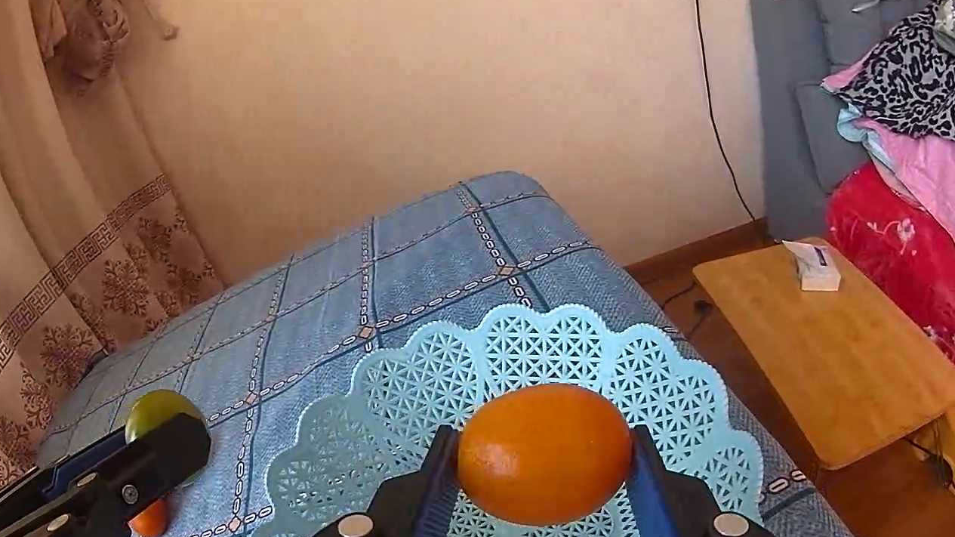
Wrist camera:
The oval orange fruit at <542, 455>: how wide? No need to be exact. 4 cm
